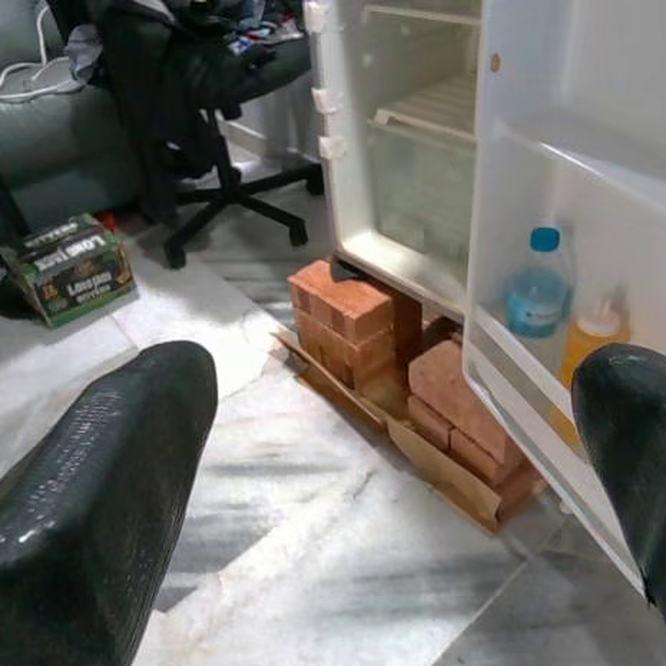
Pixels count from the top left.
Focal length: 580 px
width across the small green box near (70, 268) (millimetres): 235
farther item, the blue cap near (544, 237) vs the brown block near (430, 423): brown block
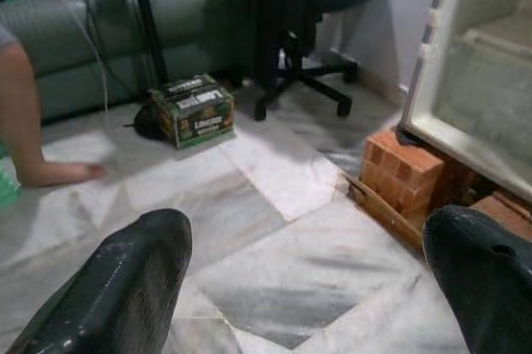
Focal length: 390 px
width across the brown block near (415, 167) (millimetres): 94
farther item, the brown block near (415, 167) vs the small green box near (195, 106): small green box
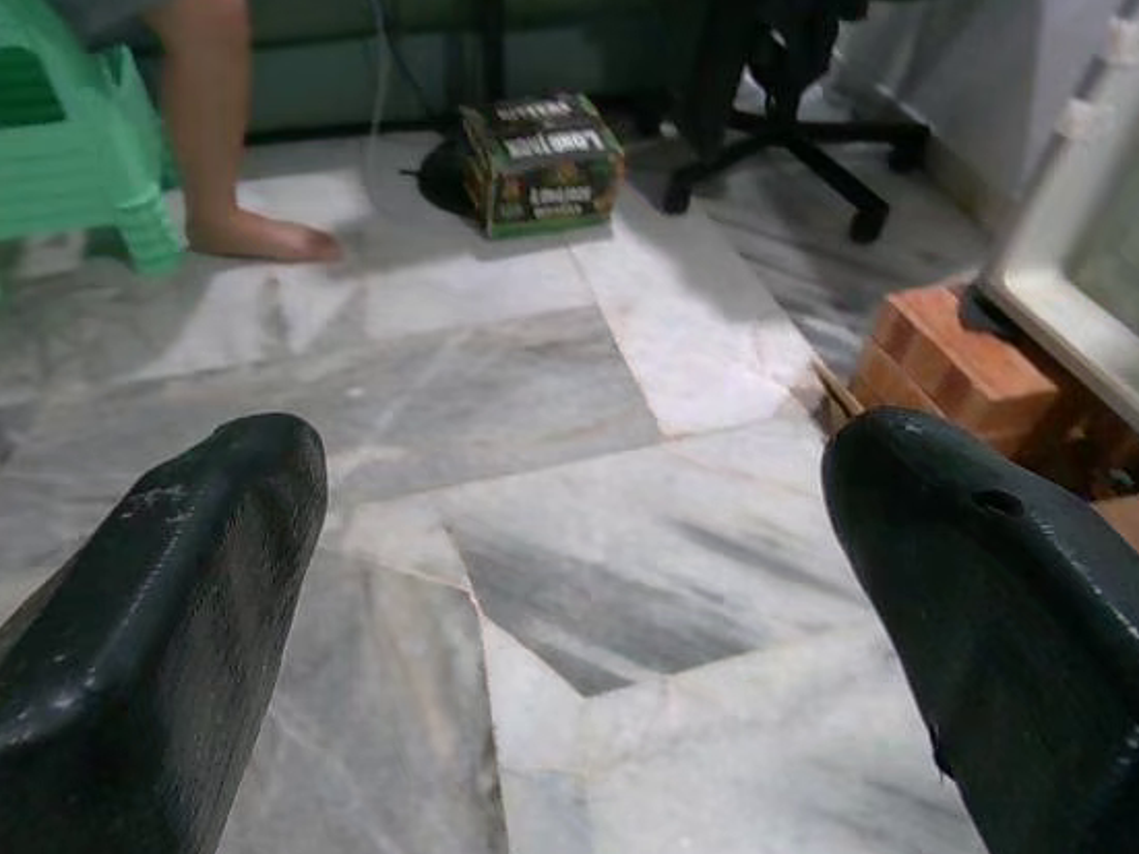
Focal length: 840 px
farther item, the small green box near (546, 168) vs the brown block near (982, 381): small green box
